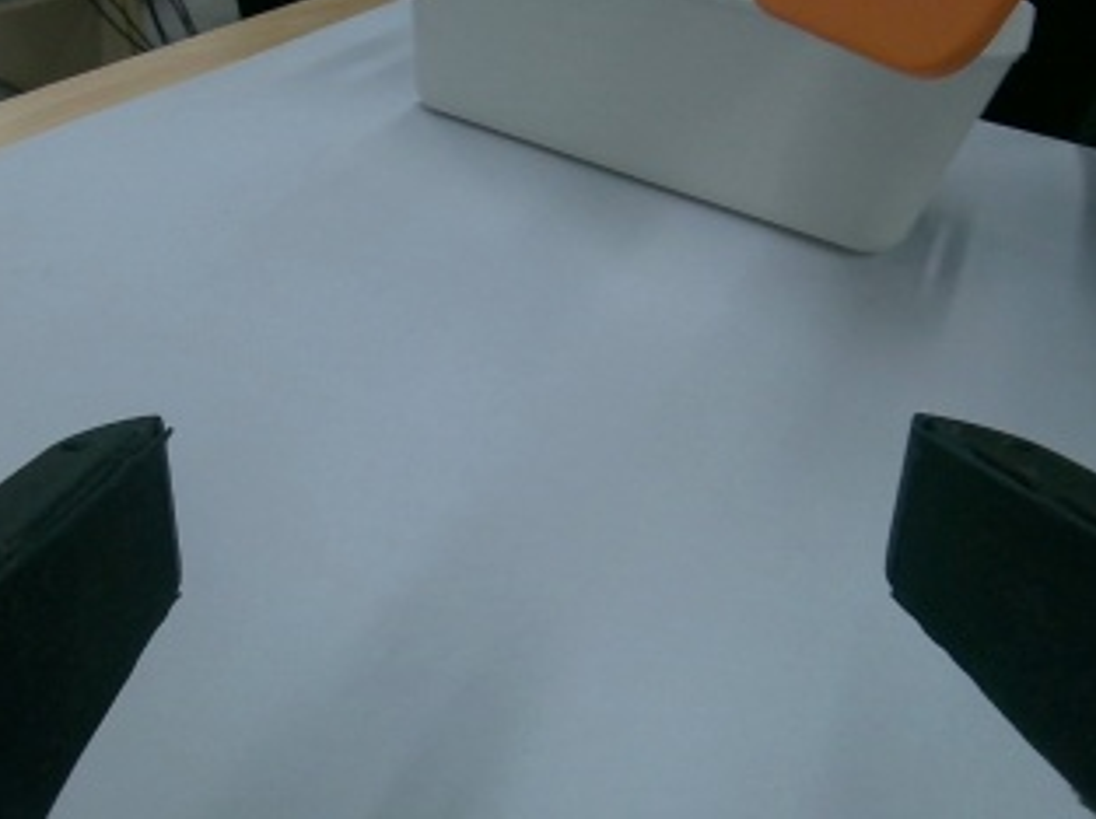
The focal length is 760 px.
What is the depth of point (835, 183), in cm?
32.7
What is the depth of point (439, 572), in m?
0.214
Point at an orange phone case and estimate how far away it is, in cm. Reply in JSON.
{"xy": [919, 22], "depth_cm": 19.7}
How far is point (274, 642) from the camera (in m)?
0.196
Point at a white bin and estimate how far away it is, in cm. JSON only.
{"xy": [639, 75], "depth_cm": 34.7}
